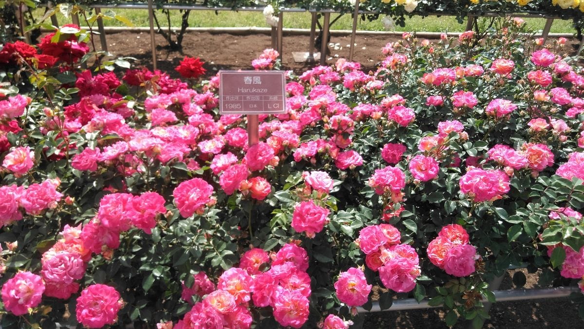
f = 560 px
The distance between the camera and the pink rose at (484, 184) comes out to 1.22 m.
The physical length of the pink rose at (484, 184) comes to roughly 0.11 m.
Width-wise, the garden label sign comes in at 0.18 m.
